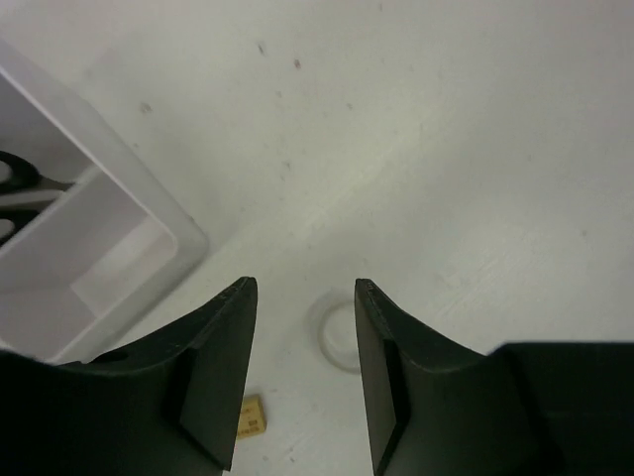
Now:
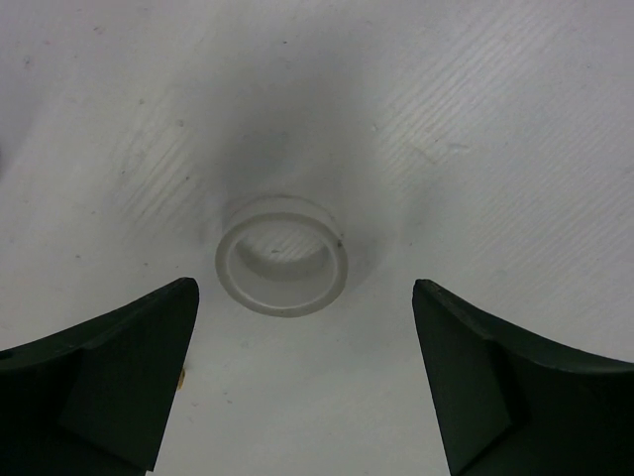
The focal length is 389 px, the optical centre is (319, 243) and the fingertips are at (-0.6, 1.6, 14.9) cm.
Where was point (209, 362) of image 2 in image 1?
[286, 419]
